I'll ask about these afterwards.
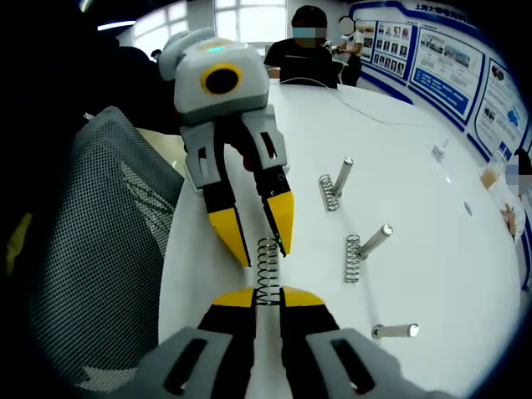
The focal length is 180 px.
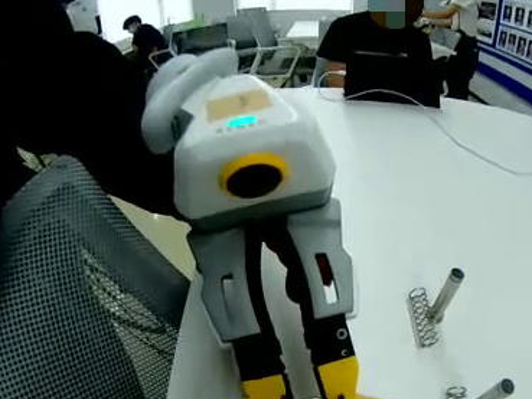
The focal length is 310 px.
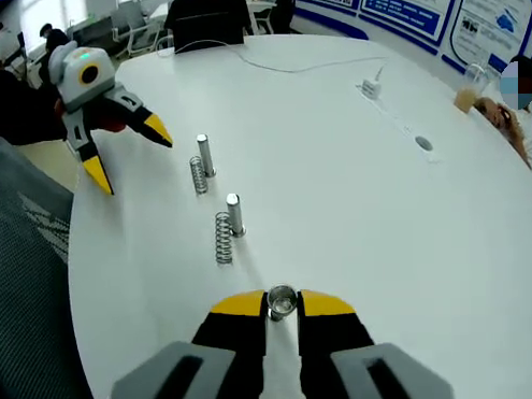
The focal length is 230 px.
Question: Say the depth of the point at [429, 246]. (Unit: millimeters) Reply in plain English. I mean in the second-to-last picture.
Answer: The depth is 276 mm.

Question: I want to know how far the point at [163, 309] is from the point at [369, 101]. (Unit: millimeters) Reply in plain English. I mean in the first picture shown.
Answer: About 778 mm apart.

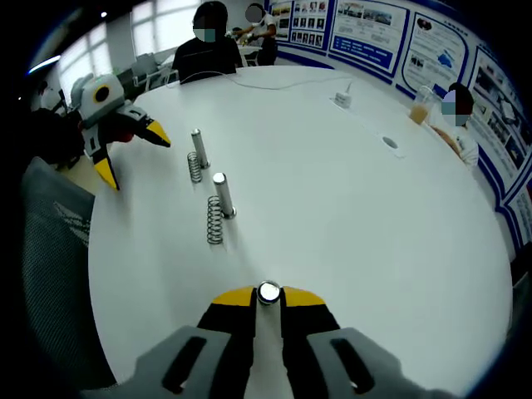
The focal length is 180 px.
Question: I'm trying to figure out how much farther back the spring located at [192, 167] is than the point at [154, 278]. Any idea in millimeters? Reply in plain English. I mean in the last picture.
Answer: The spring located at [192, 167] is 82 mm farther back.

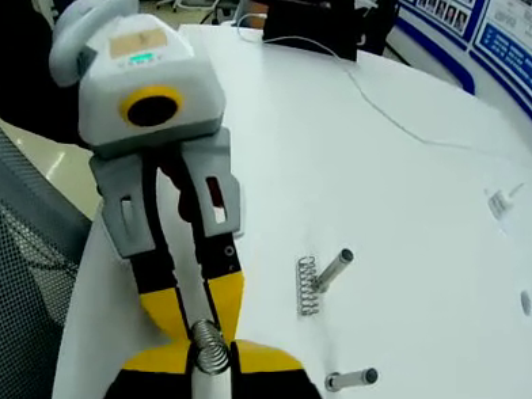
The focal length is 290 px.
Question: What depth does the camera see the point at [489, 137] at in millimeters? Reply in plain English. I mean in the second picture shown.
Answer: Close to 488 mm.

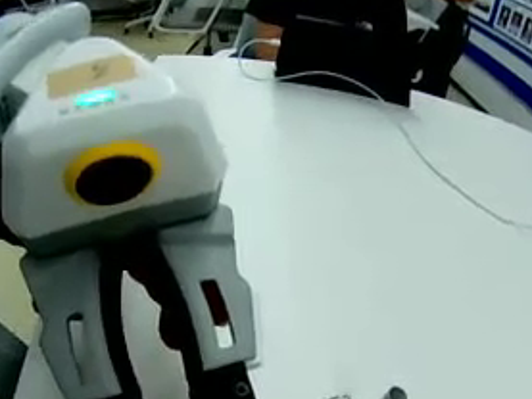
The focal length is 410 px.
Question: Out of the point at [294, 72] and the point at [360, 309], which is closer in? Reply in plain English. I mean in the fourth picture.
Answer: the point at [360, 309]

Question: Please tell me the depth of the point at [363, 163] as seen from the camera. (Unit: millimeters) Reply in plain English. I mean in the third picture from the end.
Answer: Depth: 254 mm.

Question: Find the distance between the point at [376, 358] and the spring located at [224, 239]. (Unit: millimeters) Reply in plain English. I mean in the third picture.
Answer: 195 mm or so.

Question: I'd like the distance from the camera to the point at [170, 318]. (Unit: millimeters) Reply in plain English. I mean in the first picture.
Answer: Looks like 129 mm.

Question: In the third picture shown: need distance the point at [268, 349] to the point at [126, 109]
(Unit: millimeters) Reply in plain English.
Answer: 298 mm

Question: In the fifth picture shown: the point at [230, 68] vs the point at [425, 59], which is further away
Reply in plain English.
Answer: Looks like the point at [425, 59].

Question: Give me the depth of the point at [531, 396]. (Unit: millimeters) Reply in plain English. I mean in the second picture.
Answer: Maybe 129 mm.

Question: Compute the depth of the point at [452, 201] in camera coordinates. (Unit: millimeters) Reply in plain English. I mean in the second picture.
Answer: Close to 333 mm.

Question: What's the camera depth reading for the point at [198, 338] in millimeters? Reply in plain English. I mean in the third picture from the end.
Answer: Approximately 47 mm.

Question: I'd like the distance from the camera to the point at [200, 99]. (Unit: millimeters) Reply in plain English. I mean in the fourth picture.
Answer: I'd estimate 375 mm.

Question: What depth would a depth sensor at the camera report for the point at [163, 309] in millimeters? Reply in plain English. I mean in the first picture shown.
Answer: 134 mm or so.

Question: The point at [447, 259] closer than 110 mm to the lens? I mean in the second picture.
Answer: No

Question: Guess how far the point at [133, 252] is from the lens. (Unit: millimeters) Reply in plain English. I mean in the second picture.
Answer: The depth is 237 mm.

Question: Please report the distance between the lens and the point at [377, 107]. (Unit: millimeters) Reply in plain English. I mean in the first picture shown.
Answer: Around 468 mm.

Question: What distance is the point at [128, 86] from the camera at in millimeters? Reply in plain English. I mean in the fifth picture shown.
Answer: It's about 96 mm away.

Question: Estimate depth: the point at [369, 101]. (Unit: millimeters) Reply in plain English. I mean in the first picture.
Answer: Approximately 499 mm.

